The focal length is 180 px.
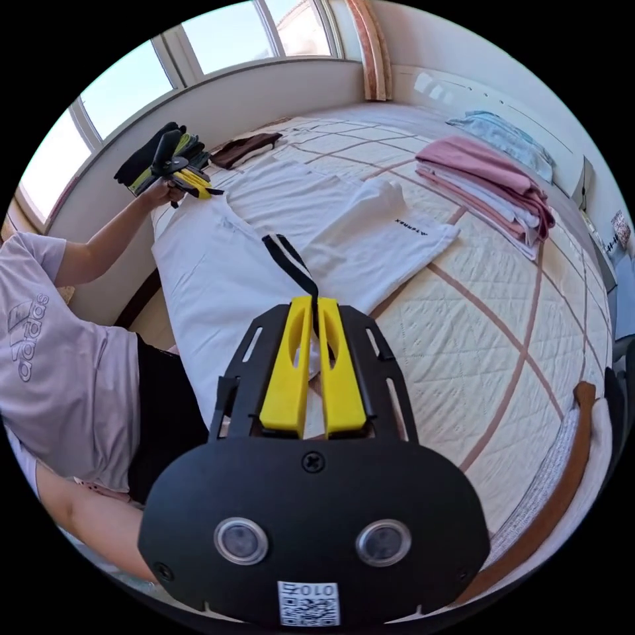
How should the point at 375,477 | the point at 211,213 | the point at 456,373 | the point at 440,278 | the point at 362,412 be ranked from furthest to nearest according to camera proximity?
the point at 211,213, the point at 440,278, the point at 456,373, the point at 362,412, the point at 375,477

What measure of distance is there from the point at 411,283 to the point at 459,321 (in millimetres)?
70

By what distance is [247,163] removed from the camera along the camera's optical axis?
440 mm

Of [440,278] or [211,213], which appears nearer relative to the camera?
[440,278]

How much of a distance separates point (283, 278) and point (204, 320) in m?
0.123

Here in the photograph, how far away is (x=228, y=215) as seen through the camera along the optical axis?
30.1 cm

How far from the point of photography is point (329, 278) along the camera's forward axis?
21.2 centimetres

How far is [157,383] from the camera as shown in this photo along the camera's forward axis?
0.288 meters

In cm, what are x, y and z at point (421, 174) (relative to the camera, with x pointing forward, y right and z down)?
(26.1, 20.6, -29.3)

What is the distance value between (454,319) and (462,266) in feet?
0.278

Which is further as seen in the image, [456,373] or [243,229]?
[243,229]

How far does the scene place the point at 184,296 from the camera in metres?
0.257

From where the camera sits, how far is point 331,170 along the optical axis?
32.3 cm

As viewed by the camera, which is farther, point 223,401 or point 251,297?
point 251,297

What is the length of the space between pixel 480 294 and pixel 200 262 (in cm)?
41.9

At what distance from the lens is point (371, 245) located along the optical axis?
0.223m

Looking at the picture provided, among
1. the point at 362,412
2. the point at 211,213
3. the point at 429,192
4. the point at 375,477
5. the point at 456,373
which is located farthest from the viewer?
the point at 211,213

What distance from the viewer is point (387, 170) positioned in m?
0.302

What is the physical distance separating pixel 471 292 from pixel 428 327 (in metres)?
0.085

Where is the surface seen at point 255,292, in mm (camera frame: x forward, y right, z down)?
(223, -77, -39)

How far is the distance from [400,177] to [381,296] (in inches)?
11.84

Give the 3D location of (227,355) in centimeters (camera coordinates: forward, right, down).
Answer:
(20.1, -10.6, 3.7)

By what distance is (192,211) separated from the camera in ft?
1.129
